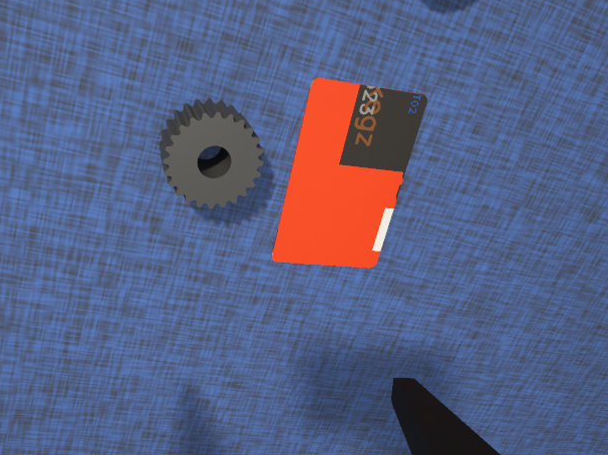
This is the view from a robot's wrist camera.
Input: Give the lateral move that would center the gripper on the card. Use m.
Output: right by 0.062 m
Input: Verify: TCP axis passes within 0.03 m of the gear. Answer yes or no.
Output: yes
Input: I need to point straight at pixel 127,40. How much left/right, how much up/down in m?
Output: left by 0.027 m, up by 0.064 m
